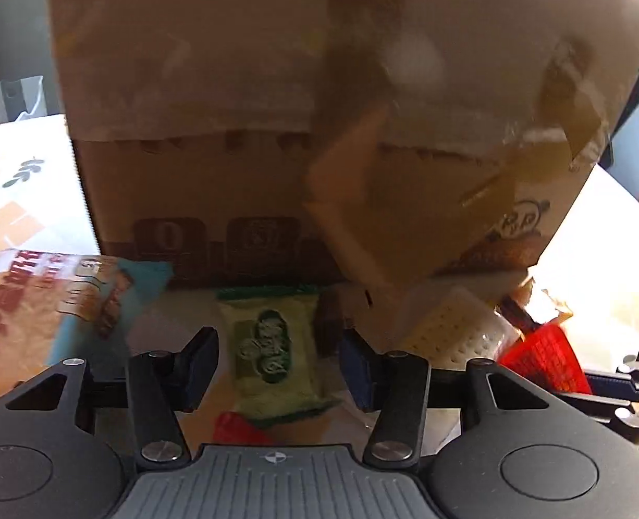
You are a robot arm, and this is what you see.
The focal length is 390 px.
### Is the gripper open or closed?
The gripper is open, with a gap between its two fingers.

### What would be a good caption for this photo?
A robot gripper reaches toward packaged snacks in front of a large brown box.

### Which sits in front relative to the camera, point x=259, y=16 or the green packet near x=274, y=350? Answer in a sentence.
Of the two, point x=259, y=16 and the green packet near x=274, y=350, the one nearest the camera is point x=259, y=16.

### Tell me the distance between point x=331, y=368 and point x=109, y=212. Tell me briefly.
The Euclidean distance from point x=331, y=368 to point x=109, y=212 measures 5.1 inches.

### Straight-line distance, point x=435, y=326 to the green packet near x=274, y=350? Answer in a sentence.
In the real scene, point x=435, y=326 and the green packet near x=274, y=350 are separated by 3.3 inches, point to point.

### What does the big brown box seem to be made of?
Cardboard

